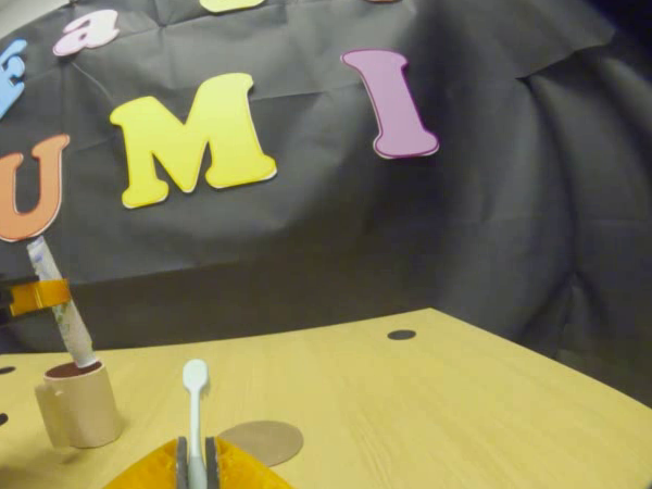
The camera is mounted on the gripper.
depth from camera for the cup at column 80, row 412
about 24.6 cm

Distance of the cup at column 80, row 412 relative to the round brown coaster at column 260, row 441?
about 19.2 cm

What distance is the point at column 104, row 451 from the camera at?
about 24.2 cm

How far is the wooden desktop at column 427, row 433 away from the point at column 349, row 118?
about 65.3 cm

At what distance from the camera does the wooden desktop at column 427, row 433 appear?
about 28.8 cm

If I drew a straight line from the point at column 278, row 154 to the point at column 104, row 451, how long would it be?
about 67.1 cm

